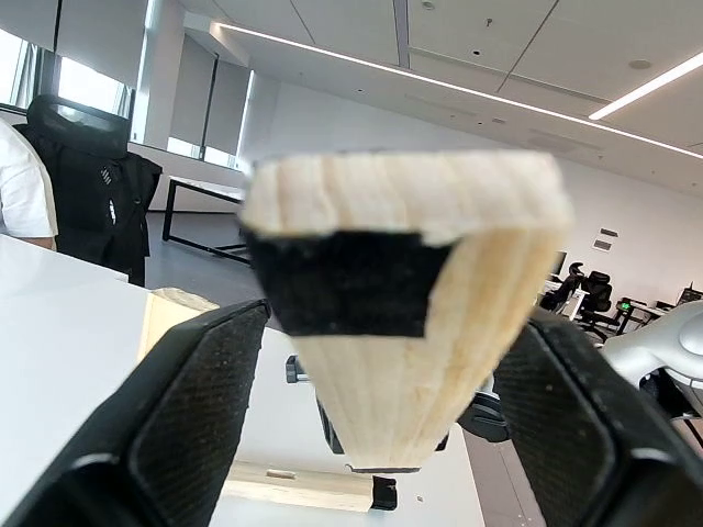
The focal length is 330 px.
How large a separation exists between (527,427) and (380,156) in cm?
6.3

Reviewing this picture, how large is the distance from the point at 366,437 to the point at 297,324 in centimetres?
6.3

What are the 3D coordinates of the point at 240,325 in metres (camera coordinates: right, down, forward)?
(-0.029, 0.010, 0.080)

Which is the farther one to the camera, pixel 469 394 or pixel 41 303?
pixel 41 303

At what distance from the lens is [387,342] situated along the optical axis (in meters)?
0.06

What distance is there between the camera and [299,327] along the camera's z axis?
0.06 meters

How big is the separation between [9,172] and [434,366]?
1.17 metres

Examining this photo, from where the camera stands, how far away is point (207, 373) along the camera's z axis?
2.60 inches

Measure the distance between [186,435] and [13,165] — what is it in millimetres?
1142

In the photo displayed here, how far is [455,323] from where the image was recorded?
60 millimetres

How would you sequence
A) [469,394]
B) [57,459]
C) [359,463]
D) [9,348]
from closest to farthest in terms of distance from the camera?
[57,459]
[469,394]
[359,463]
[9,348]

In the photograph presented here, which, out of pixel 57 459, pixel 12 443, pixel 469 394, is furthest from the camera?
pixel 12 443

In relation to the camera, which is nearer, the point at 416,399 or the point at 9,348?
the point at 416,399

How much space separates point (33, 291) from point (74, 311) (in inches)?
3.86

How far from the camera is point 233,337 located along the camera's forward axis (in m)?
0.08

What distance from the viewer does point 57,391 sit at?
1.277 ft

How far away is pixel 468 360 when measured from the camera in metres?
0.07

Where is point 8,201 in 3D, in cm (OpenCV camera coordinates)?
(-87.2, -20.6, 80.9)

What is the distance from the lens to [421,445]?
116 millimetres

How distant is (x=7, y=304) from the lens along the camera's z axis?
51.2 cm

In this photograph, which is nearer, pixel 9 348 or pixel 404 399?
pixel 404 399

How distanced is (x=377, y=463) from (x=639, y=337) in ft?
0.85

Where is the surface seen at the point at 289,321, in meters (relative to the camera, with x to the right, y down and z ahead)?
(-0.013, 0.007, 0.060)
